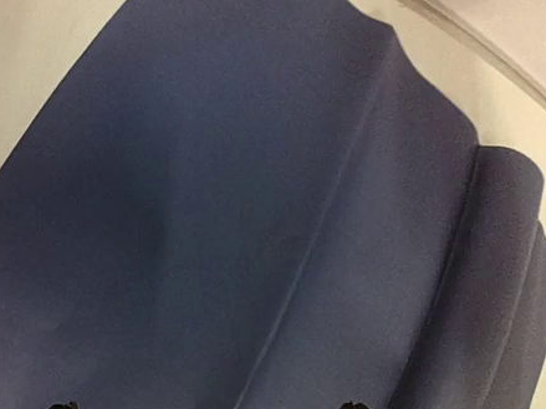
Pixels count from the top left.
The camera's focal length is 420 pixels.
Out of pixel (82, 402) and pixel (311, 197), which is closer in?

Pixel (82, 402)

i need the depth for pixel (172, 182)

About 18.9 cm

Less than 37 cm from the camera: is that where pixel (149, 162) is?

Yes

